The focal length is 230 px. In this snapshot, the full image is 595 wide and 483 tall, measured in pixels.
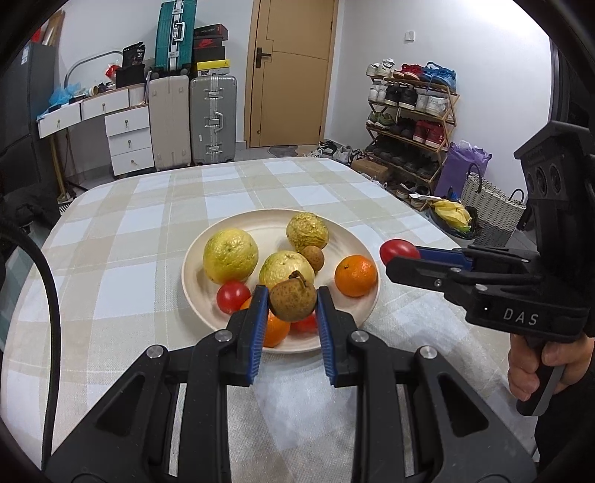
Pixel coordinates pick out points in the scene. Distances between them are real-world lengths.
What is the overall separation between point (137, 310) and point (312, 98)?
2825mm

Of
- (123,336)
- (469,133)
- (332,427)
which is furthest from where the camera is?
(469,133)

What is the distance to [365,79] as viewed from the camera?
2.00 metres

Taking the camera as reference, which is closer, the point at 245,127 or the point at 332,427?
the point at 332,427

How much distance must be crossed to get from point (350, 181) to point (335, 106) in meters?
2.52

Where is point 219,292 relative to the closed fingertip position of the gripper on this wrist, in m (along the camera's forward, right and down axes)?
(0.082, -0.071, 0.023)

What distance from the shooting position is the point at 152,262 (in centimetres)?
27.0

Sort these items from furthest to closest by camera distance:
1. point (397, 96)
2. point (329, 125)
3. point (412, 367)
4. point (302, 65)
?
point (329, 125) → point (302, 65) → point (397, 96) → point (412, 367)

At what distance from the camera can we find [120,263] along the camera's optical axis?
0.26 metres

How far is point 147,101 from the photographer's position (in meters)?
1.28

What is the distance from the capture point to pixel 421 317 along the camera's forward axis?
0.766 ft

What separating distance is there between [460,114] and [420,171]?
2.048 feet

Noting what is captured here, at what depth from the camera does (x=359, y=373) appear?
0.204 ft

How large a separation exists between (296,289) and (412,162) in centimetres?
190.3

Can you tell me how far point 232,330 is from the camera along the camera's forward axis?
0.267 ft

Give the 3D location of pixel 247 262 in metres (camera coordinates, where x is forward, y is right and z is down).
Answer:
(0.230, -0.046, 0.030)

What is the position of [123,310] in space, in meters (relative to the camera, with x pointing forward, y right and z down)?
(0.200, -0.195, 0.089)

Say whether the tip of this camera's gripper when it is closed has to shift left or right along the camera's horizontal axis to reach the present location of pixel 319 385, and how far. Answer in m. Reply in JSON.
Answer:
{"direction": "right", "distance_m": 0.025}

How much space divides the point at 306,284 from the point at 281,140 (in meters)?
2.73

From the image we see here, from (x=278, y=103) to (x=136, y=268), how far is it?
254.5 cm

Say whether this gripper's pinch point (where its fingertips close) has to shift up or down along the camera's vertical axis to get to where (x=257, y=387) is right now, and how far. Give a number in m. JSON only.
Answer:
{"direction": "down", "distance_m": 0.099}

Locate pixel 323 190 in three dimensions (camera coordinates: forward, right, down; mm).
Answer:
(502, 70, -97)

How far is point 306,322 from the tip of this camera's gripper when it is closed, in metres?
0.09

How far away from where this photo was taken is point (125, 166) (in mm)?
1491

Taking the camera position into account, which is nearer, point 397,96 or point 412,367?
point 412,367

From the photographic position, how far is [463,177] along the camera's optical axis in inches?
43.85
